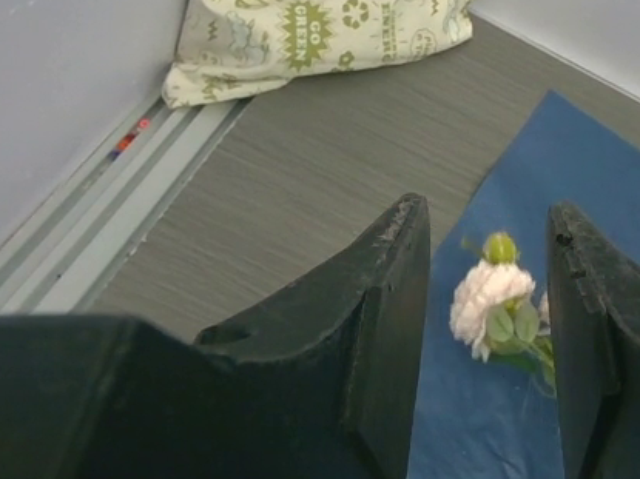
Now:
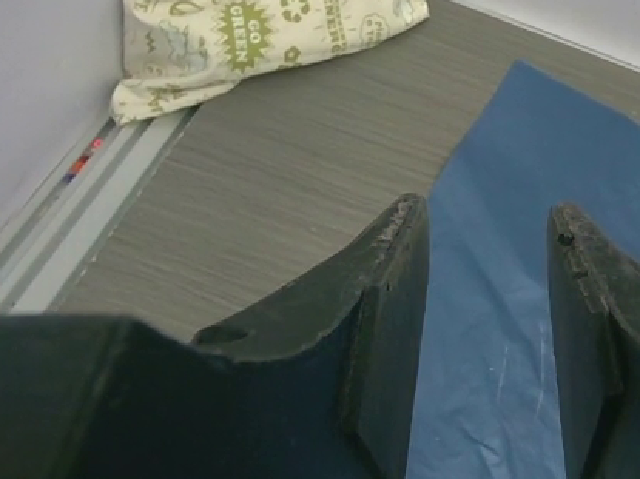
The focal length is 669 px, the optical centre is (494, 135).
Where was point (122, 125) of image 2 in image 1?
[173, 109]
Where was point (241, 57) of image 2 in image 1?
[300, 56]
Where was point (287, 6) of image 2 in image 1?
[348, 12]
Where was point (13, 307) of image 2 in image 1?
[58, 279]
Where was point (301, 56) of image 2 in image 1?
[354, 61]
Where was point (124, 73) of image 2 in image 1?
[176, 57]
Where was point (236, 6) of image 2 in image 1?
[301, 6]
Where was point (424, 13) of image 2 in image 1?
[469, 33]
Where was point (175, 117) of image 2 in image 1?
[224, 107]
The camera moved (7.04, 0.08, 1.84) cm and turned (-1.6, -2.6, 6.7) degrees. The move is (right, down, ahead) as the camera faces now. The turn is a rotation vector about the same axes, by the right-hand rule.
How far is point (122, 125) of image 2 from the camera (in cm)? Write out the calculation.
Match in image 1: (173, 109)
Lens distortion: small
With the camera's turn undone = (173, 109) rotated by (1.6, 2.6, -6.7) degrees = (207, 126)
Shift in x = 207 − 122 = 85 px
Pixels from centre = 207 − 494 = -287 px
Depth = (focal length × move right − pixels from centre × move ahead) ÷ shift = (669 × 7.04 − (-287) × 1.84) ÷ 85 = (4709.76 − (-528.08)) ÷ 85 = 5237.84 ÷ 85 = 61.6 cm
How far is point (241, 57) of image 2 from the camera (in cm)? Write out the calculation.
Match in image 1: (300, 56)
Lens distortion: small
With the camera's turn undone = (300, 56) rotated by (1.6, 2.6, -6.7) degrees = (323, 59)
Shift in x = 323 − 241 = 82 px
Pixels from centre = 323 − 494 = -171 px
Depth = (focal length × move right − pixels from centre × move ahead) ÷ shift = (669 × 7.04 − (-171) × 1.84) ÷ 82 = (4709.76 − (-314.64)) ÷ 82 = 5024.4 ÷ 82 = 61.3 cm
